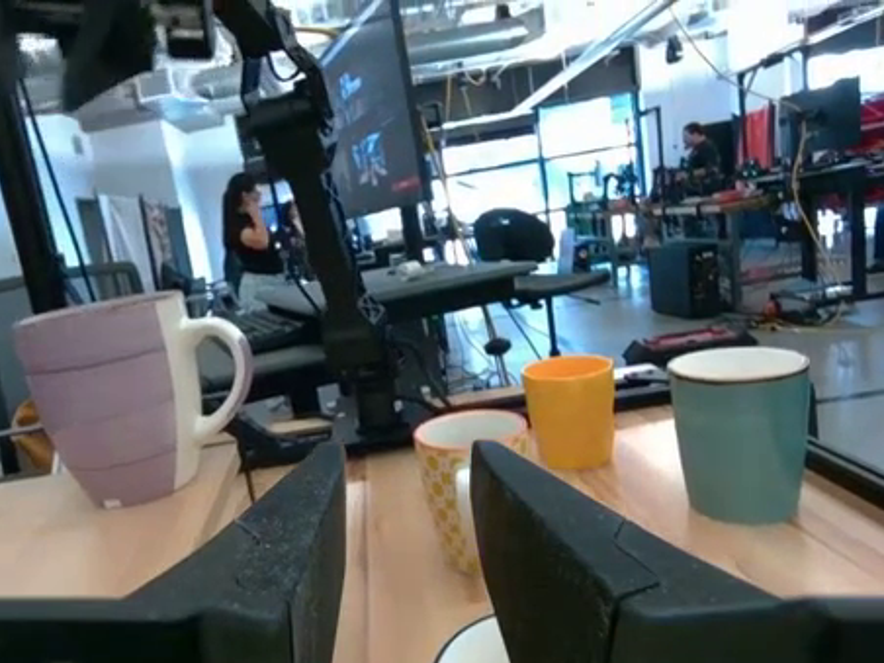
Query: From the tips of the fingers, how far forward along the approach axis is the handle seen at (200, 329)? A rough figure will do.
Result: 22 cm.
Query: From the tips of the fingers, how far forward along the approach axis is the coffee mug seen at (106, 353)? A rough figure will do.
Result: 19 cm.
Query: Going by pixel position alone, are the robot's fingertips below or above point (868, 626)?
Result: Above.
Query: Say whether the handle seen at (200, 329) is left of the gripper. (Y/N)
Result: Y.
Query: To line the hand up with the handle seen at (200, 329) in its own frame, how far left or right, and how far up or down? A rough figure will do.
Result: 9 cm to the left; 5 cm down.
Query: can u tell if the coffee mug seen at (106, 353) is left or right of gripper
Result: Left.
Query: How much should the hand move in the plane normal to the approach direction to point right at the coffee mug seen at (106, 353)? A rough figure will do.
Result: 13 cm to the left; 5 cm down.
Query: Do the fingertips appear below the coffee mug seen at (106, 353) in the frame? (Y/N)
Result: Y.
